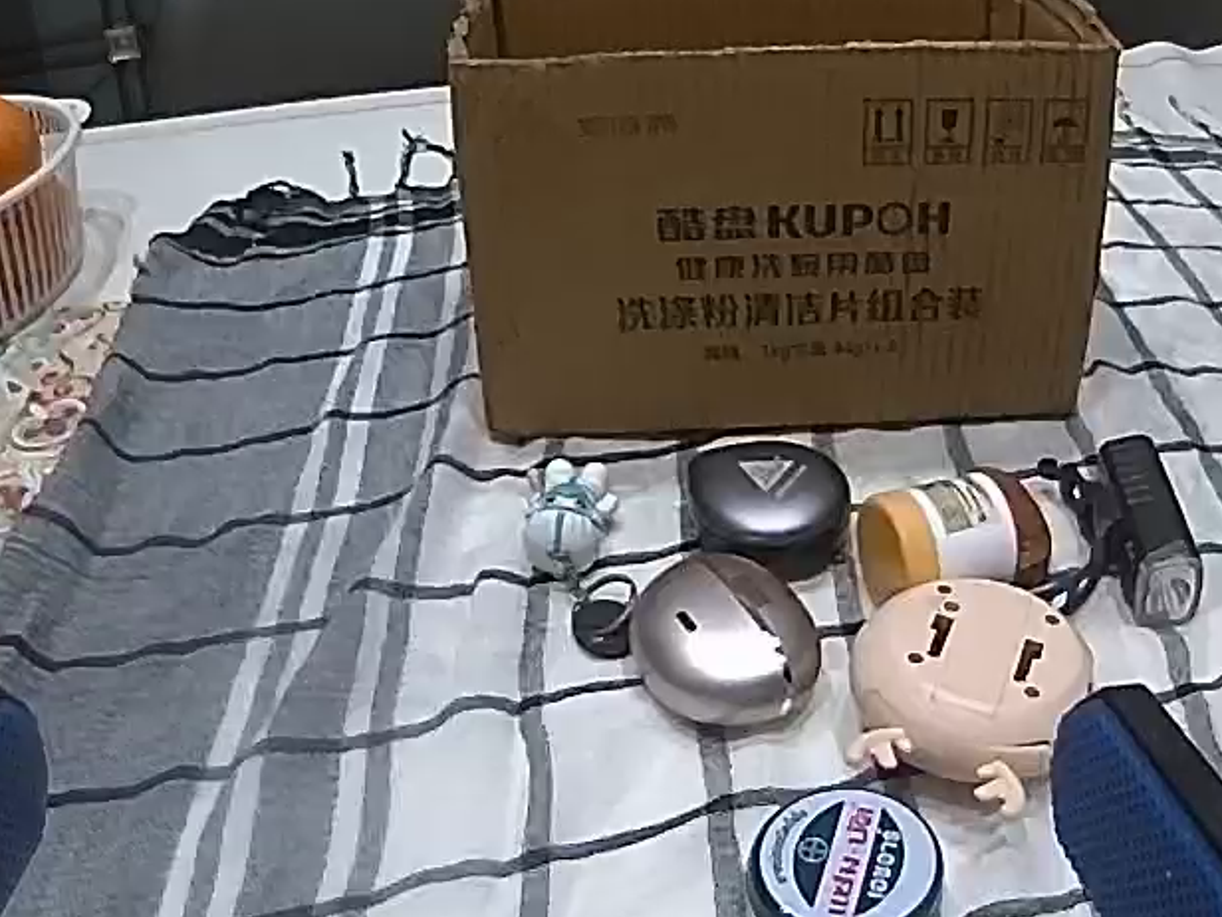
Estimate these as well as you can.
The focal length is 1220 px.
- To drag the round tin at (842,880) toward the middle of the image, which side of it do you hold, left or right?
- Left.
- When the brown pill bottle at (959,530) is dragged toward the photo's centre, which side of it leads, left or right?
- Left.
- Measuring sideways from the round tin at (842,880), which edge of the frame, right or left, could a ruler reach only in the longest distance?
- Left.
